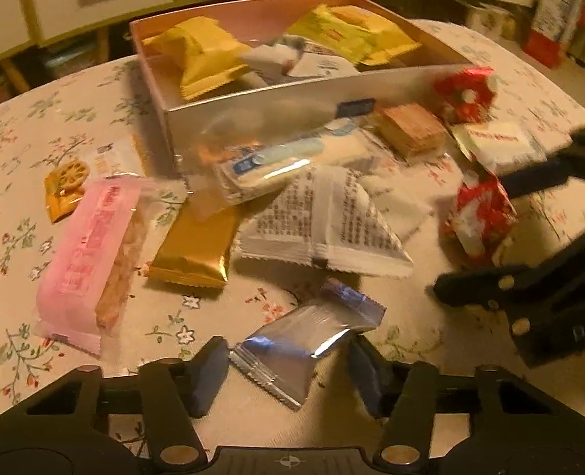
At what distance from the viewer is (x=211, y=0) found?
0.879 metres

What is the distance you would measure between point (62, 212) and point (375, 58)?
0.905 ft

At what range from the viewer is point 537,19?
117.0 cm

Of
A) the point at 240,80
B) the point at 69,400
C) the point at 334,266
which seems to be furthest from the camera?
the point at 240,80

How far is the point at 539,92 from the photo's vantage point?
354mm

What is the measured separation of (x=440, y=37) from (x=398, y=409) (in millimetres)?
490

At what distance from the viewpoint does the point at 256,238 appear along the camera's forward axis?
173mm

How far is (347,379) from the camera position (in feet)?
0.509

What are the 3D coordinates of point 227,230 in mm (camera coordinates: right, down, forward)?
(-33, -4, 188)

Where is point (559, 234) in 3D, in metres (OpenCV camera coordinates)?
(0.183, -0.004, 0.212)

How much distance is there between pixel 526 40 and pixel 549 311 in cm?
180.8

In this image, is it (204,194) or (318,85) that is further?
(318,85)

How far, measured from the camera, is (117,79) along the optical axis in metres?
0.311

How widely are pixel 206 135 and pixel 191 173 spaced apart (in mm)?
29

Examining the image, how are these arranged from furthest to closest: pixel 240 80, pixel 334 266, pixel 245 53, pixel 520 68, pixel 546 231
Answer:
pixel 520 68, pixel 240 80, pixel 245 53, pixel 546 231, pixel 334 266

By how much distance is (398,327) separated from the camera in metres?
0.171

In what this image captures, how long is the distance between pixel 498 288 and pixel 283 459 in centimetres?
11.5

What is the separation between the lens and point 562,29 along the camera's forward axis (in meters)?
1.096

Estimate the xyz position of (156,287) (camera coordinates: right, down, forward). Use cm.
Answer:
(-6.8, 2.5, 18.0)

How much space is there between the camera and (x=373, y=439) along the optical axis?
138 mm

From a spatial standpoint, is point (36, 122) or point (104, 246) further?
point (36, 122)

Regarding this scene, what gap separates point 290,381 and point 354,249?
0.060m
